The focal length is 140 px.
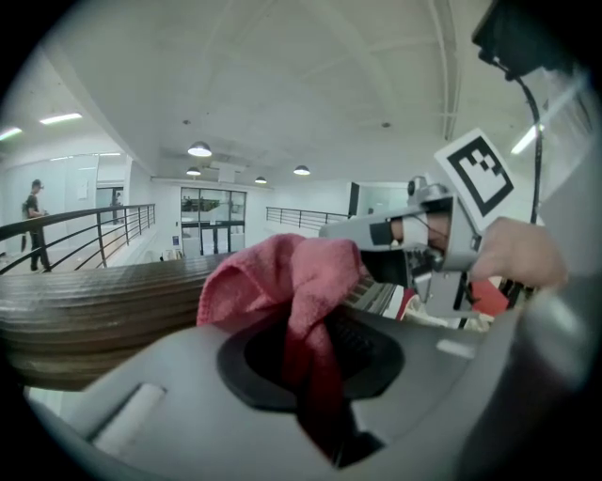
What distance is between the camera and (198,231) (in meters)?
6.143

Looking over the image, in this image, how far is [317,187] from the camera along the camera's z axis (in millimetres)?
5716

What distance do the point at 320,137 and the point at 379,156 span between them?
1.995 meters

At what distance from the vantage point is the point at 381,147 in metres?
3.652

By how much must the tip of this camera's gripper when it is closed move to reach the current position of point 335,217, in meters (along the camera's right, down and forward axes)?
(1.245, -0.614, 5.040)

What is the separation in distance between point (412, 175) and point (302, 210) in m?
4.354

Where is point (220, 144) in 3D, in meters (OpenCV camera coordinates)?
(-3.021, -3.297, 4.319)

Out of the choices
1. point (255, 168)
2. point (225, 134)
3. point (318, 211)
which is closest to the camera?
point (225, 134)

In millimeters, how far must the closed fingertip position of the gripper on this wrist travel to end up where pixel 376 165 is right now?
4792

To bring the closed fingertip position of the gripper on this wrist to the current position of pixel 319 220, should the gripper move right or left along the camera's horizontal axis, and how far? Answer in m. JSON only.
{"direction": "right", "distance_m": 0.708}

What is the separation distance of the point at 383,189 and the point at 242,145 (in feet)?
18.694

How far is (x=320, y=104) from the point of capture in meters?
2.673

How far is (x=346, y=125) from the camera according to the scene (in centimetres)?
331.7

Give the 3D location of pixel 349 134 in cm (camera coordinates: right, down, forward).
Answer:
(147.9, -303.5, 373.5)

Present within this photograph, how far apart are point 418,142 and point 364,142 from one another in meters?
1.621

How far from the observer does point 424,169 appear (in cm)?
288.6

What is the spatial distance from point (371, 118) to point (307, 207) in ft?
13.335

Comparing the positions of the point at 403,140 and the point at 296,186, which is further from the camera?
the point at 296,186

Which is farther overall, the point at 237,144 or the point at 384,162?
the point at 237,144

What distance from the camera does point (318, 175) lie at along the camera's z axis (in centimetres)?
530.9

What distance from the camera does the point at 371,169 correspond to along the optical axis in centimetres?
392.6

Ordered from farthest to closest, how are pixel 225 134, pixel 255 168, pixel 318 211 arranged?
pixel 255 168 → pixel 318 211 → pixel 225 134

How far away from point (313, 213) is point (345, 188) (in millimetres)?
1671

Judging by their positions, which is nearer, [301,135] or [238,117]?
[238,117]

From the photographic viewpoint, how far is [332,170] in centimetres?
484.5

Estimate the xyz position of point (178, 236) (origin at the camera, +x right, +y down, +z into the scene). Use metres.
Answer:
(-5.686, 0.180, 5.274)
